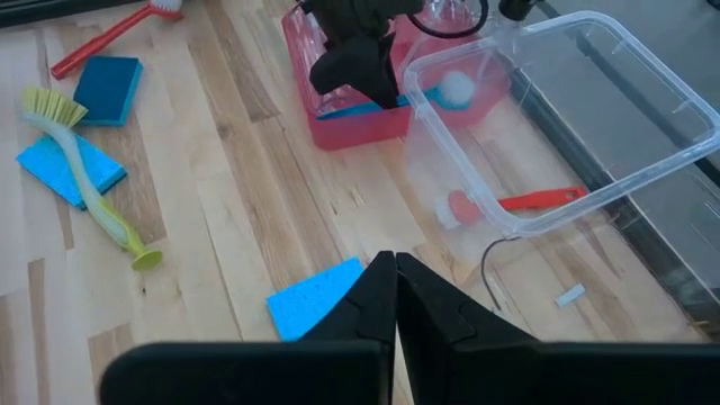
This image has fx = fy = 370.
<question>From the camera's point of view, which is nearer: the spot at (269, 222) or the spot at (503, 375)?</question>
<answer>spot at (503, 375)</answer>
<question>Please identify which of the spot at (620, 111) and the spot at (465, 368) is nearest the camera.</question>
<answer>spot at (465, 368)</answer>
<question>How far is the spot at (399, 275) from me, looking through this camera in metres?</question>
<answer>0.089</answer>
<question>quick q: the spot at (233, 381) under 0.02 m from the cam? Return a boolean.</question>
<answer>false</answer>
<question>Is the spot at (284, 214) in excess of 0.82 m from the lens? Return a boolean.</question>
<answer>false</answer>
